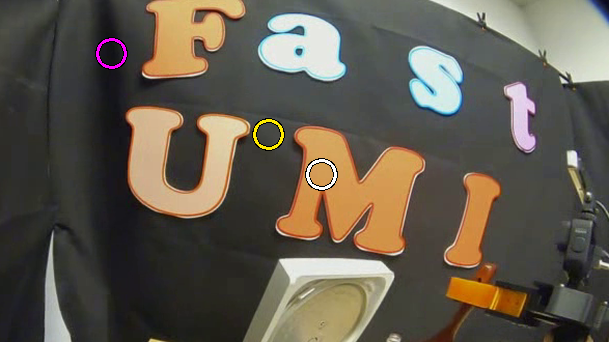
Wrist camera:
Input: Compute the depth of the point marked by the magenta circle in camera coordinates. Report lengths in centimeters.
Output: Roughly 76.8 centimetres from the viewpoint.
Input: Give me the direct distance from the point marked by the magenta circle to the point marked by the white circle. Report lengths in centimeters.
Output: My estimate is 67.6 centimetres.
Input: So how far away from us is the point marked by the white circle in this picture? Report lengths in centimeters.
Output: About 80.9 centimetres.
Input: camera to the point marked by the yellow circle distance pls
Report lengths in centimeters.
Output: The point marked by the yellow circle sits about 79.7 centimetres away.
